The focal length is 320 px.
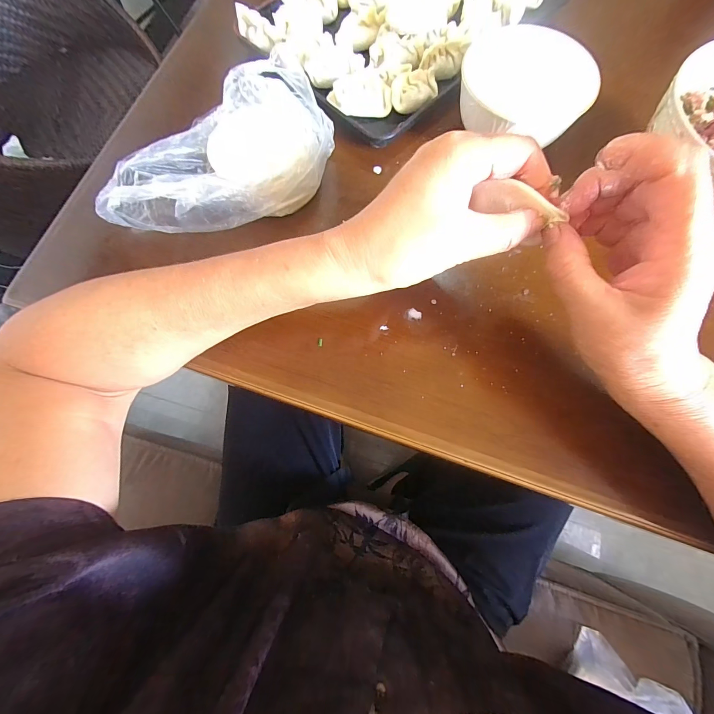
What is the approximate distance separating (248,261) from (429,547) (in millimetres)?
410

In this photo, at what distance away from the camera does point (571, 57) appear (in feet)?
0.881

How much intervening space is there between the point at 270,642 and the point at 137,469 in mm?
472

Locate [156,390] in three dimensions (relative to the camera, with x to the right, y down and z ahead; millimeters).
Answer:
(-556, 93, 883)

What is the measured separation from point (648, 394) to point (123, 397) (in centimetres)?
34.7

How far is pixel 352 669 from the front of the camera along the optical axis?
216mm

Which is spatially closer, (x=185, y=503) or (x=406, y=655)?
(x=406, y=655)

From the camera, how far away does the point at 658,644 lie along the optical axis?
1.584 ft

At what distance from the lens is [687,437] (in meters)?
0.183

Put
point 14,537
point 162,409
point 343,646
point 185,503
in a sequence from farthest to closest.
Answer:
point 162,409 > point 185,503 > point 343,646 > point 14,537

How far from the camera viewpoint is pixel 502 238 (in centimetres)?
17.7

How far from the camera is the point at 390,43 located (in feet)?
1.047

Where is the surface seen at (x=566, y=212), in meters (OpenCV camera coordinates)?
(0.120, -0.083, 0.182)

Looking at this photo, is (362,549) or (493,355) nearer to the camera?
(493,355)

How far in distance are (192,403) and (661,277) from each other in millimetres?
1049

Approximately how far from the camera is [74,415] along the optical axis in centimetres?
20.0

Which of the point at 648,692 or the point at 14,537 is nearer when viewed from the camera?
the point at 14,537

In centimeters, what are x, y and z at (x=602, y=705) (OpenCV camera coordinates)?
(16.6, 23.5, 21.4)

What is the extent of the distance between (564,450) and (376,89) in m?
0.369

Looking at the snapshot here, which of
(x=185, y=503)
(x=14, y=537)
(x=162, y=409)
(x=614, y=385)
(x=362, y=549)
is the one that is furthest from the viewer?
(x=162, y=409)

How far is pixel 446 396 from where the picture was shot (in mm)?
251

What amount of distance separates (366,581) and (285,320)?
260mm

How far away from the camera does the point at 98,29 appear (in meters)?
0.801
